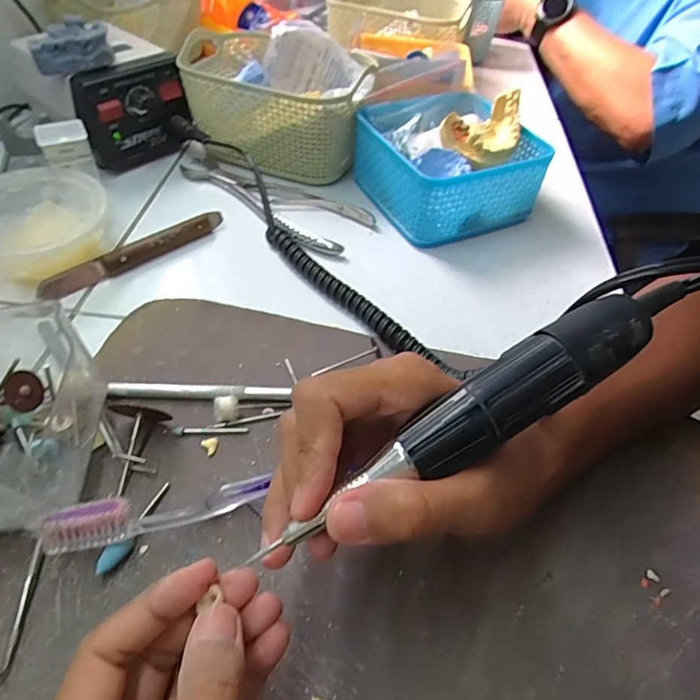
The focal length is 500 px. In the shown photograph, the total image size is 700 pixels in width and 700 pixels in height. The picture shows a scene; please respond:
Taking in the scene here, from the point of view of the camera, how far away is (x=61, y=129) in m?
0.396

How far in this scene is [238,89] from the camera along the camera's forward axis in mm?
412

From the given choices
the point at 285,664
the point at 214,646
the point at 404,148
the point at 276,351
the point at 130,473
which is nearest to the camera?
the point at 214,646

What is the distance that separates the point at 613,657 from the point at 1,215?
453 millimetres

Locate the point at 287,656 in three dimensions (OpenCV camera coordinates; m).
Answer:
(-0.027, 0.132, 0.216)

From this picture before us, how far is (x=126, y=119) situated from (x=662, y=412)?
18.68 inches

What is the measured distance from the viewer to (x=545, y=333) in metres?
0.190

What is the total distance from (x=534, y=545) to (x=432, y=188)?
25.1cm

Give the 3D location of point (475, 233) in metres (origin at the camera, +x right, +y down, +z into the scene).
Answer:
(0.107, -0.099, 0.428)

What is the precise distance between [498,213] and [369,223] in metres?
0.110

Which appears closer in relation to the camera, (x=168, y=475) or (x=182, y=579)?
(x=182, y=579)

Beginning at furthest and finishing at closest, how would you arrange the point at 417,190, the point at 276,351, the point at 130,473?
the point at 417,190
the point at 276,351
the point at 130,473

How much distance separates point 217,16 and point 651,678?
79.2 cm

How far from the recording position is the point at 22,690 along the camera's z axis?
0.668 feet

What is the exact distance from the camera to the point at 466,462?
0.591 ft

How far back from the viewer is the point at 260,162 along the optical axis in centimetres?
46.2

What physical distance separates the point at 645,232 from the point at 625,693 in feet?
2.867

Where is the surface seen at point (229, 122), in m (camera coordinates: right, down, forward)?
(-0.107, -0.201, 0.442)

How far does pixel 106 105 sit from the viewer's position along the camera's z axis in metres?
0.419

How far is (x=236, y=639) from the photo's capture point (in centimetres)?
17.3

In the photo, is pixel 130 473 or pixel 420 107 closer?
pixel 130 473

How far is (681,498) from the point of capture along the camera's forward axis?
0.909 ft

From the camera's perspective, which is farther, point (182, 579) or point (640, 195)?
point (640, 195)
